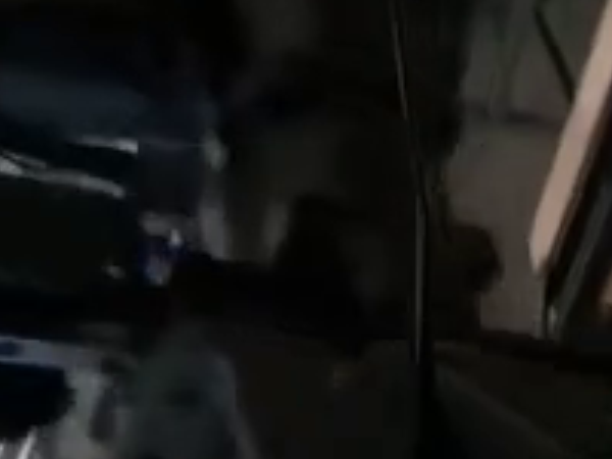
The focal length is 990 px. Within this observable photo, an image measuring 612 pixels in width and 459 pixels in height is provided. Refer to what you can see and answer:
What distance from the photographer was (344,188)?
0.668 feet

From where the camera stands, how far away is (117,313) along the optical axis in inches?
7.14

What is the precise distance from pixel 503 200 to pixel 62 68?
367.9cm

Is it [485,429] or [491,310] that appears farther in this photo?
[491,310]

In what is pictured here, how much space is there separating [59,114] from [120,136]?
0.053ft

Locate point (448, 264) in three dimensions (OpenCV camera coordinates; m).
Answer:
(0.030, 0.007, 0.208)

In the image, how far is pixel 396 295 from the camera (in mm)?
200

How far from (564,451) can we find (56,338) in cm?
13.2

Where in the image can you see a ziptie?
(417,206)

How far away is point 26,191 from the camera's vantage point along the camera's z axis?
0.176 m

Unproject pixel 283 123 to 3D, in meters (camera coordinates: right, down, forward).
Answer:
(-0.005, -0.023, 0.219)

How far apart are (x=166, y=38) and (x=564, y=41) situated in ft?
10.807

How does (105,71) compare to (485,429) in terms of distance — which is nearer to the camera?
(485,429)

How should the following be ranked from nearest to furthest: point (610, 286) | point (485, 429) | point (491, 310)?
1. point (485, 429)
2. point (491, 310)
3. point (610, 286)

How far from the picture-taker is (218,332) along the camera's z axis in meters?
0.175

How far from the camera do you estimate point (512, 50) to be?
345.0 cm

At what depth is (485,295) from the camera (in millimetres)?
210

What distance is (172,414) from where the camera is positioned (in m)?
0.186
